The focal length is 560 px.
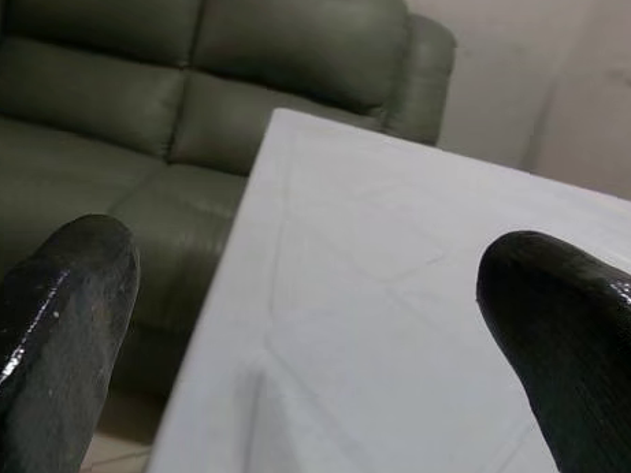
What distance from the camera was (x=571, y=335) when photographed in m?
0.079

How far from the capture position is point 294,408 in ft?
0.775

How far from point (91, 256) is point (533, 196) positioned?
0.702m

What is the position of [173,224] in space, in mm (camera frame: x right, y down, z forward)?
(-242, -20, 930)

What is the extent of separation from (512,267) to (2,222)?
94.6 cm

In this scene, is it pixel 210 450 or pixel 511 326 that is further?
pixel 210 450

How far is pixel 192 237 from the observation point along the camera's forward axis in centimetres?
92.3

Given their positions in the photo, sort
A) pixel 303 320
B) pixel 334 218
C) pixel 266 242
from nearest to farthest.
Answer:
pixel 303 320 < pixel 266 242 < pixel 334 218

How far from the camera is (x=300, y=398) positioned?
0.242 meters

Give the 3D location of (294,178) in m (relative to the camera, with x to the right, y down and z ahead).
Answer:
(-0.019, -0.054, 0.509)

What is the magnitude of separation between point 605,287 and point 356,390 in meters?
0.194

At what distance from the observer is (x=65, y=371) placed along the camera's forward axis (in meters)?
0.068

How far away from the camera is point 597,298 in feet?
0.250

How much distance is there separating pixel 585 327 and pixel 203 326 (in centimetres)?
21.4

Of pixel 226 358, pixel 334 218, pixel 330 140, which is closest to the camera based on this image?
pixel 226 358

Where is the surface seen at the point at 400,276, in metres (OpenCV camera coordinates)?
(0.057, 0.027, 0.380)

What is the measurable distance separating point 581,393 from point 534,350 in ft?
0.037

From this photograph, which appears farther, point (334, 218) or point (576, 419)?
point (334, 218)

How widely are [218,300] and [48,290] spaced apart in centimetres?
22.6

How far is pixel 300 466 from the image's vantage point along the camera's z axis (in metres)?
0.209

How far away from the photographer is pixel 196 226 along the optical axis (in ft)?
3.101

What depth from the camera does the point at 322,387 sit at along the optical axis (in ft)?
0.830
